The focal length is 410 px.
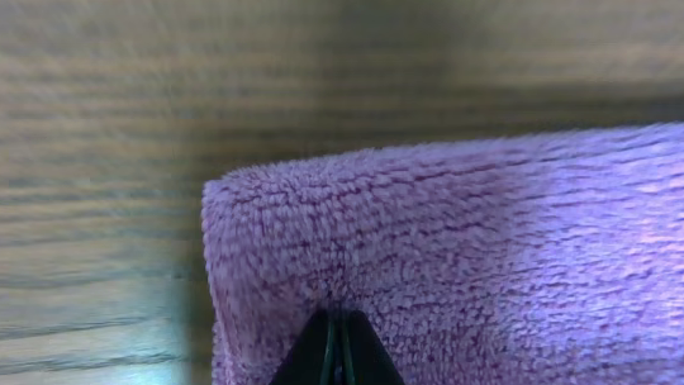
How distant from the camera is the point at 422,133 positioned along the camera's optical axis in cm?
11.5

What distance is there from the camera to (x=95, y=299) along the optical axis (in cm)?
10.6

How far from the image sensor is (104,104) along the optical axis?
10.6 centimetres

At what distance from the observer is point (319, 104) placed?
112mm

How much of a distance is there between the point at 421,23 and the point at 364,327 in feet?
0.27

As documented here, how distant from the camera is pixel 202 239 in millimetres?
108

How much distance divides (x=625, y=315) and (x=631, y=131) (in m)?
0.05

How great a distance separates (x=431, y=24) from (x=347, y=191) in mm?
55

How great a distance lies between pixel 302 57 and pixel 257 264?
56 millimetres

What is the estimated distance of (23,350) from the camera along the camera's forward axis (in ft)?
0.34

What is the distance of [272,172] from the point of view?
0.337 ft

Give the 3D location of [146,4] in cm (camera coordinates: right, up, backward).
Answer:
(-5.2, 5.0, -10.8)

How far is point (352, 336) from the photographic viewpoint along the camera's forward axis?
0.260ft

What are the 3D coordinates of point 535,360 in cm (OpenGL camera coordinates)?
(5.0, -4.4, -10.8)

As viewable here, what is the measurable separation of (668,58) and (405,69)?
0.266 ft

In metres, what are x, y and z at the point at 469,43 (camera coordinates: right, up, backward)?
(0.036, 0.043, -0.117)

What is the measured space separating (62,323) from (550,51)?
0.15m

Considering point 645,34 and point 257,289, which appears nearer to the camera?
point 257,289

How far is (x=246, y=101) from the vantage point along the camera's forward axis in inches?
4.33
